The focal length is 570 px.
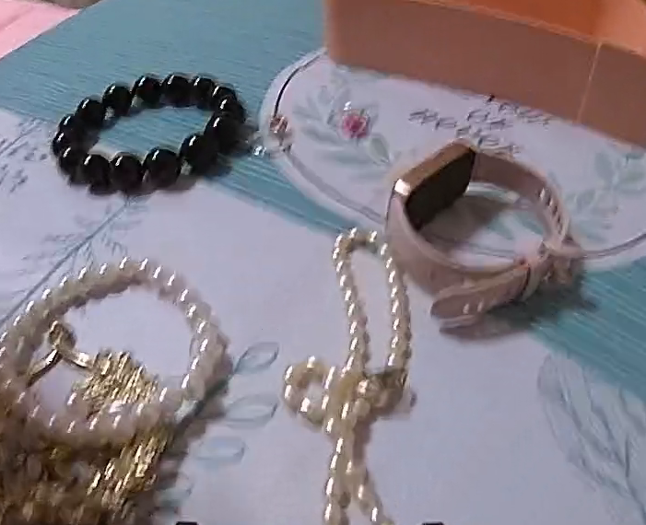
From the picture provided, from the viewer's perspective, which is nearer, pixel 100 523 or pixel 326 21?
pixel 100 523

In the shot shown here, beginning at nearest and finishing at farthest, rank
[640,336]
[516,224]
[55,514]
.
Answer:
[55,514] → [640,336] → [516,224]

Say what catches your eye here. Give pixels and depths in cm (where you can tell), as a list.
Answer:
- pink watch [476,224]: 20.4 cm
- pink tray [490,31]: 24.8 cm
- black bead bracelet [151,132]
- long pearl strand [352,454]

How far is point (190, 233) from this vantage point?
0.662ft

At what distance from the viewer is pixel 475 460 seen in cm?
13.9

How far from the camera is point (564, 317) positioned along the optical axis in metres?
0.174

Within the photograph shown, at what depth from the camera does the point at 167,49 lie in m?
0.322

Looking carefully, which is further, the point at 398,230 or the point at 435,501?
the point at 398,230

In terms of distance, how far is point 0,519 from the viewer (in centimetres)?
12.4

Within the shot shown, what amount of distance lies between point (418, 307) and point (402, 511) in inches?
2.64

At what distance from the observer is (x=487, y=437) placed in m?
0.144

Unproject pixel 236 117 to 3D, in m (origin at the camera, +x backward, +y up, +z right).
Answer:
(-0.242, 0.065, -0.037)

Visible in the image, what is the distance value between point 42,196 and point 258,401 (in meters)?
0.144

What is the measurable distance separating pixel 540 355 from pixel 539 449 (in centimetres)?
3.2

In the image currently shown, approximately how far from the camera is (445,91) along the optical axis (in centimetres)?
27.4

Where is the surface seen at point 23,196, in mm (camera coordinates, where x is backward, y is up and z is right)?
(-226, 35, -131)

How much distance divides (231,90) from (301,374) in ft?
0.498

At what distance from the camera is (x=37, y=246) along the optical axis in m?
0.202
